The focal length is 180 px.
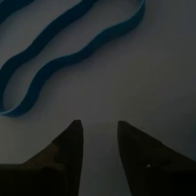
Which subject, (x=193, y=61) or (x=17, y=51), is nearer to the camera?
(x=193, y=61)

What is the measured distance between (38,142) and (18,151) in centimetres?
1.9

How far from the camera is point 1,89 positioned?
15.2 cm

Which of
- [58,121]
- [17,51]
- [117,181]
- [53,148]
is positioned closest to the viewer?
[53,148]

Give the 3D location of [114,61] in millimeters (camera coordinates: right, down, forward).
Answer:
(12, -28, 136)

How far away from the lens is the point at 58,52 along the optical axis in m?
0.151

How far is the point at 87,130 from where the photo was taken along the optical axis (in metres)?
0.127

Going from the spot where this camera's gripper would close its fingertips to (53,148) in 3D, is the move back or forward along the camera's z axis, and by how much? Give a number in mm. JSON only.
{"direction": "back", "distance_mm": 41}

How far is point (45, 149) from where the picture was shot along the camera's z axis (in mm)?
68

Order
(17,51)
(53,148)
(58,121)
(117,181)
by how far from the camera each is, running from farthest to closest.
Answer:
(17,51), (58,121), (117,181), (53,148)

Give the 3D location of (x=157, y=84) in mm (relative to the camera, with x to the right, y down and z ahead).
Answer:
(40, -9, 123)

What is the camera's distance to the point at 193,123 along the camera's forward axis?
111mm

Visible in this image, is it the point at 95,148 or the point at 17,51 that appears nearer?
the point at 95,148

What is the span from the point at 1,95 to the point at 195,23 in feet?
0.538

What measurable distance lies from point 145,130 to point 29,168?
0.310 ft

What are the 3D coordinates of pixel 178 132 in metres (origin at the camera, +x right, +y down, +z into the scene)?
(0.049, 0.021, 0.112)

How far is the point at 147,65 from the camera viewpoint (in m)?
0.128

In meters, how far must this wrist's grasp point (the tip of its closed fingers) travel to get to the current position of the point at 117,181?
0.035

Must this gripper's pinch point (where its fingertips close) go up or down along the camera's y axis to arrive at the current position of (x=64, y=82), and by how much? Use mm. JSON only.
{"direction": "up", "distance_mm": 33}

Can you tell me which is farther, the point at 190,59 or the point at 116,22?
the point at 116,22

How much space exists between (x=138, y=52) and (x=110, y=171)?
0.086m

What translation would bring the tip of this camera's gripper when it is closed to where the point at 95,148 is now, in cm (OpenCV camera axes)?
(-0.5, 1.5, 1.2)

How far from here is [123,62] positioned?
0.134 metres

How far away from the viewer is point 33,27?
0.551 feet

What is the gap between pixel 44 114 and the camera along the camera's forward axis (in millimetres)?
140

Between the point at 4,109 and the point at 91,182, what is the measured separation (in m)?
0.096

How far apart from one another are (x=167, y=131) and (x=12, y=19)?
18.0 cm
